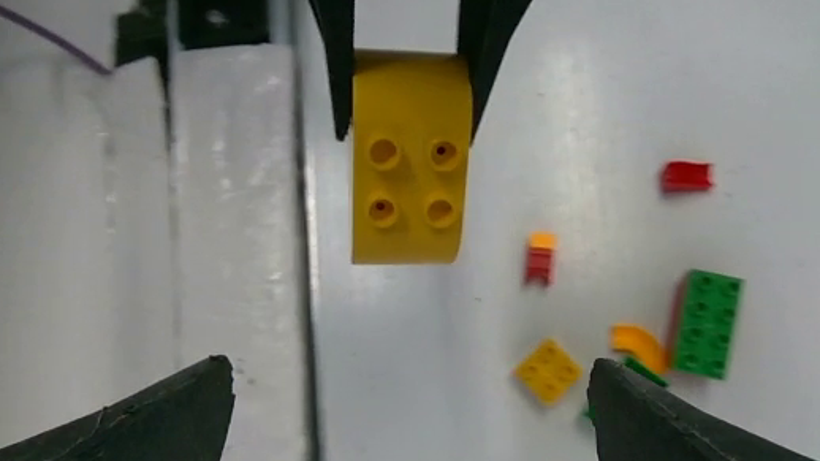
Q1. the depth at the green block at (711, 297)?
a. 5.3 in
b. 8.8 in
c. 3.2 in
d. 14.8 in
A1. d

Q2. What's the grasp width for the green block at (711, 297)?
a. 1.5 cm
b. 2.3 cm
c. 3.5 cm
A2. c

